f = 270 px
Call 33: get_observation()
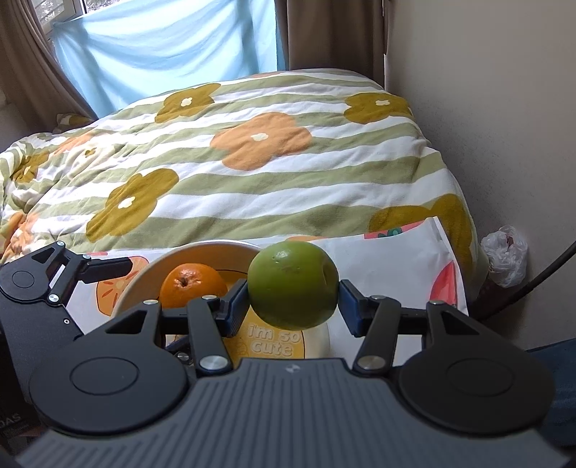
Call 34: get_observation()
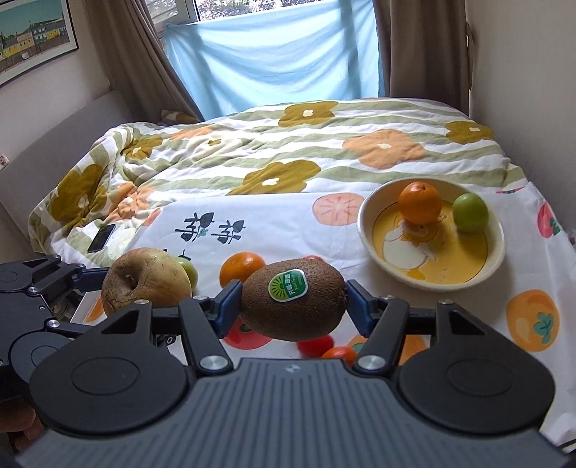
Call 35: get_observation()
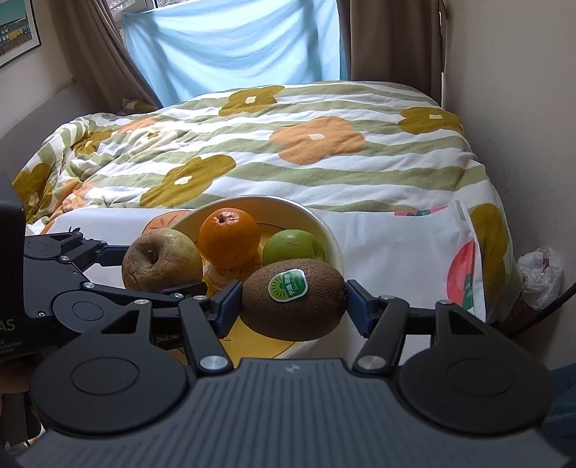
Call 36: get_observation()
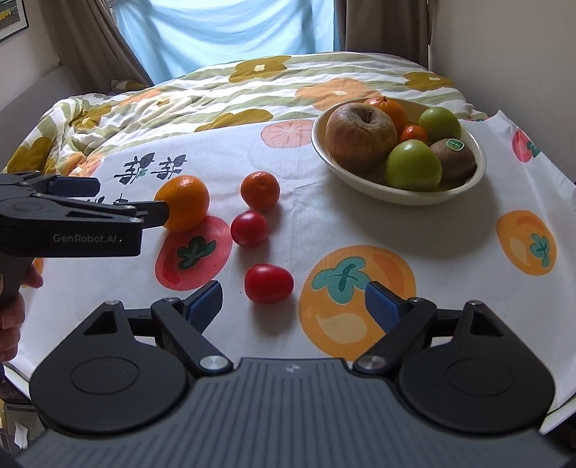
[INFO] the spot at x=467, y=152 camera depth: 22.5 centimeters.
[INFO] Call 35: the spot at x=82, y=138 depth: 102.8 centimeters.
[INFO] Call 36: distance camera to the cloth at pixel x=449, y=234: 21.6 centimeters.
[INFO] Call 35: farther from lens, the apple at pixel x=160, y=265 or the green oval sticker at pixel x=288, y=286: The apple.
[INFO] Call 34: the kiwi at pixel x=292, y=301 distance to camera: 11.8 centimeters.
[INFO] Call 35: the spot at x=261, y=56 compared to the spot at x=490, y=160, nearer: The spot at x=490, y=160.
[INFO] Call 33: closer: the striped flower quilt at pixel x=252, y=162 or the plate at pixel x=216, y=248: The plate.
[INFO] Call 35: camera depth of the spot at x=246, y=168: 70.0 centimeters.
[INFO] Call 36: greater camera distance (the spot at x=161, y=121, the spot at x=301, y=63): The spot at x=301, y=63.
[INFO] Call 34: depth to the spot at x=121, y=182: 95.9 centimeters.
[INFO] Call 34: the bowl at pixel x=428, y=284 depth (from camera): 23.9 centimeters.
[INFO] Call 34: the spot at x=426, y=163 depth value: 76.2 centimeters.
